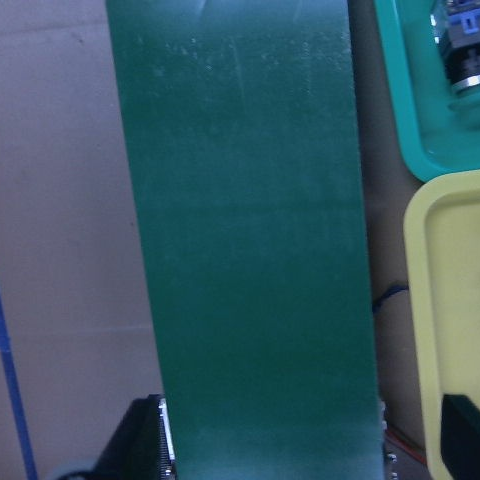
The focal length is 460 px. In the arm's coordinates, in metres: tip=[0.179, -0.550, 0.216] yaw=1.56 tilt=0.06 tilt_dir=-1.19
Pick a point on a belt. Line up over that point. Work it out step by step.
Belt: at (240, 251)
Where the gripper would land: (295, 301)
Offset right in the image ≈ -0.035 m
Offset up in the image ≈ 0.034 m
Image right, in the arm's axes = (cos(yaw), sin(yaw)) = (cos(1.56), sin(1.56)) = (0.011, 1.000)
Image up, in the arm's axes = (-sin(yaw), cos(yaw)) = (-1.000, 0.011)
Move = offset right × image right + offset up × image up = -0.035 × (0.011, 1.000) + 0.034 × (-1.000, 0.011) = (-0.034, -0.035) m
New position = tip + move = (0.179, -0.550) + (-0.034, -0.035) = (0.145, -0.585) m
Length of the move = √((-0.034)² + (-0.035)²) = 0.049 m
Lined up before moving (within 0.02 m)? 0.049 ≥ 0.02, so no
